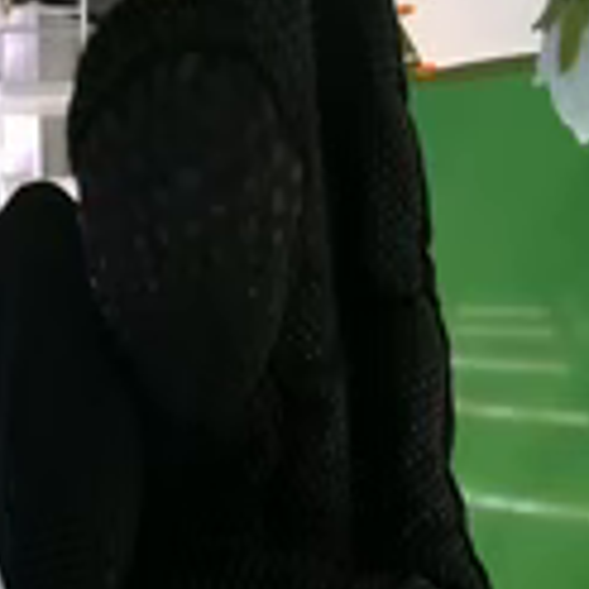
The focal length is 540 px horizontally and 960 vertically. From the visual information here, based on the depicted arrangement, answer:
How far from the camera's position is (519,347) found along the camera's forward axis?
111.8 cm

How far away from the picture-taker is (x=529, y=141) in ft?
3.669

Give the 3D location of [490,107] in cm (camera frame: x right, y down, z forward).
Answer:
(39.7, -21.5, 113.7)

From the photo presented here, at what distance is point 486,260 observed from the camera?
1135 millimetres

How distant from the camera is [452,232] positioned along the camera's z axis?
1154mm

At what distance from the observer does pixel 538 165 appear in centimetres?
111.2

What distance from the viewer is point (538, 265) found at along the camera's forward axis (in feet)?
3.633

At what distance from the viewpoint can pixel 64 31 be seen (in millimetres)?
2427

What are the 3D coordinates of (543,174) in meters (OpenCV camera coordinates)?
(0.489, -0.134, 1.110)

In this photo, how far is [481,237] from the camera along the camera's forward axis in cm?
113.9

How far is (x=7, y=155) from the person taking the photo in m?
2.419

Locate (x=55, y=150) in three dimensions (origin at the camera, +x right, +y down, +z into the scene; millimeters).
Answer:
(-1149, -387, 2493)
